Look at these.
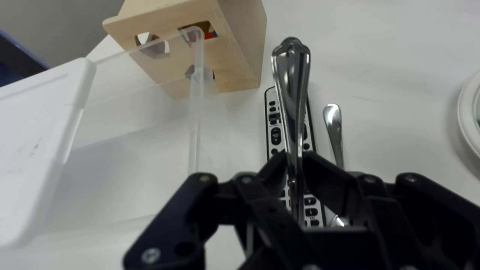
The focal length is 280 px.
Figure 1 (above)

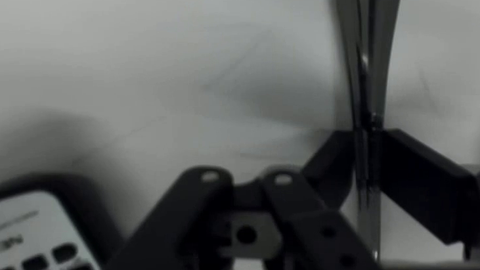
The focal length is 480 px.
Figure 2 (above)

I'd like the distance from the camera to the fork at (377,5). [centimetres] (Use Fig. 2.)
The fork at (377,5) appears at a camera distance of 14.6 centimeters.
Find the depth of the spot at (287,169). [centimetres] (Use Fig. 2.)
The spot at (287,169) lies at roughly 12.8 centimeters from the camera.
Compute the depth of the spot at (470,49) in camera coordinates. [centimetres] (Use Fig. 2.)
The spot at (470,49) appears at a camera distance of 15.5 centimeters.
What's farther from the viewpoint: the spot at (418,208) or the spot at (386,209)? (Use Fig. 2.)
Given the spot at (418,208) and the spot at (386,209), the farther one from the lens is the spot at (386,209).
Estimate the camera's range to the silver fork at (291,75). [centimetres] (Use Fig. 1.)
The z-distance from the camera to the silver fork at (291,75) is 15.2 centimeters.
